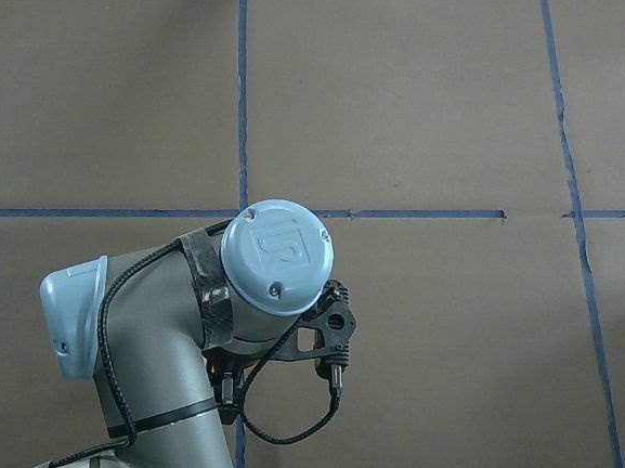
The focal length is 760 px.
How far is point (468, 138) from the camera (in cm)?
93.7
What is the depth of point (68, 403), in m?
0.81
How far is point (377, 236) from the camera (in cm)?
89.1
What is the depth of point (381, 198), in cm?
90.3
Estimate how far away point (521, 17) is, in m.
1.00
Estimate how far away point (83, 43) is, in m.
0.98
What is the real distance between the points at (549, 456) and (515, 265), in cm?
22.2
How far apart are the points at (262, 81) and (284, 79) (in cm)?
2.8
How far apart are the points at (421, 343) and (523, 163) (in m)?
0.27
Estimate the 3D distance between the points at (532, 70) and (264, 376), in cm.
53.3
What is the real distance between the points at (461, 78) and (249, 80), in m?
0.27
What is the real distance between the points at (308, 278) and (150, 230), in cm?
43.4
